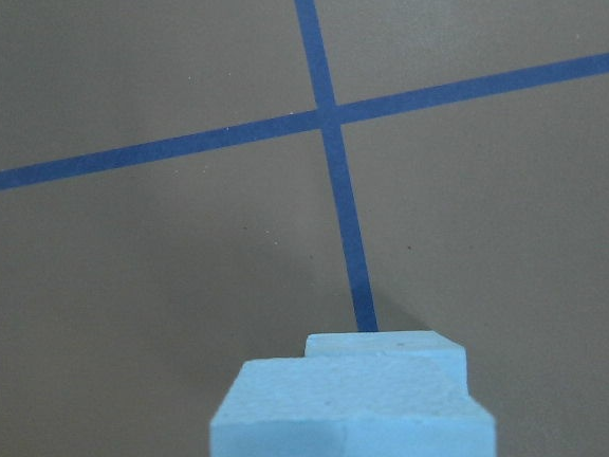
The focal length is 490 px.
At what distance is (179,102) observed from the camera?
25.6cm

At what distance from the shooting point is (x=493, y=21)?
0.251m

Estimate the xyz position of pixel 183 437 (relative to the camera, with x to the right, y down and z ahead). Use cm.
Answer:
(-6.0, 10.4, 24.3)

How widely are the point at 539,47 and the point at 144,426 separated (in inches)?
10.87

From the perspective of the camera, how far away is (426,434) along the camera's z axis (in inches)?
3.94

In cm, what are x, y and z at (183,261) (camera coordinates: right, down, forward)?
(-6.2, 1.7, 25.0)

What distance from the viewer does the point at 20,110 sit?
0.853 feet

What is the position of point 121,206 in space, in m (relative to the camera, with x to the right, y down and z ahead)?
(-0.094, -0.011, 0.253)

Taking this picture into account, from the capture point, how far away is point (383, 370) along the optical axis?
13.2 cm

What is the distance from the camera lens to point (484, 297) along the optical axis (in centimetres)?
24.1

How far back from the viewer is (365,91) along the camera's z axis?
0.252 meters

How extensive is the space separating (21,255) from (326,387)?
20.4 cm

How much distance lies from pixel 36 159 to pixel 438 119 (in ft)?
0.685

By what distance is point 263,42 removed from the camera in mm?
256

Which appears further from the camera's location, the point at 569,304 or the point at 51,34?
the point at 51,34

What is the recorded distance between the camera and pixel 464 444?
0.324 feet

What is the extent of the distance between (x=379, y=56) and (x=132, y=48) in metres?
0.129

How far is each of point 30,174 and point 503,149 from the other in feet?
0.799

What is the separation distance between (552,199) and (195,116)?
0.607 feet
